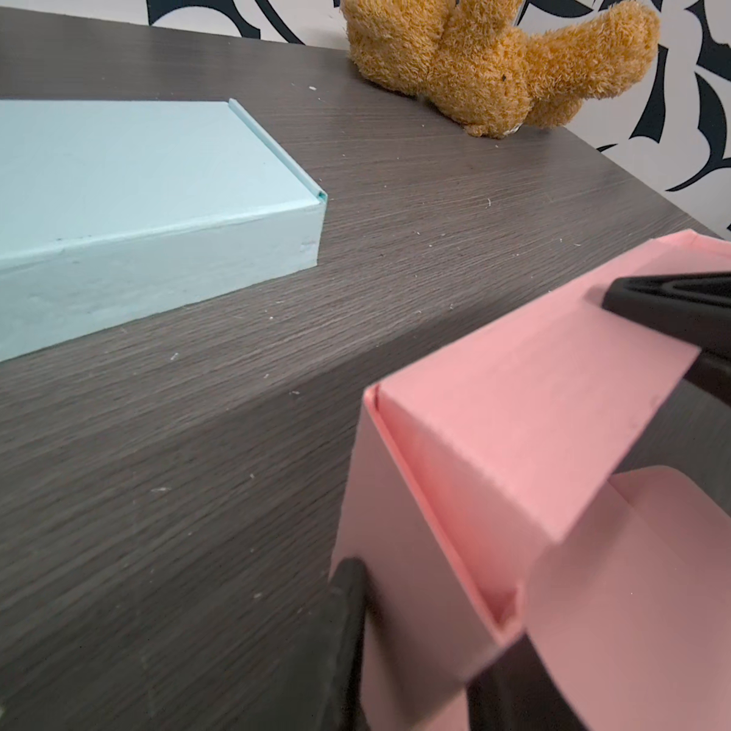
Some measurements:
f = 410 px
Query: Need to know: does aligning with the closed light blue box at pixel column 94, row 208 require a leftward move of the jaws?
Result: Yes
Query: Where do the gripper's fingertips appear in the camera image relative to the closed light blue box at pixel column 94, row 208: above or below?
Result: Below
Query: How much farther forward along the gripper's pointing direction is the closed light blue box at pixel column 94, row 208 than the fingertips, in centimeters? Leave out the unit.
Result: 10.8
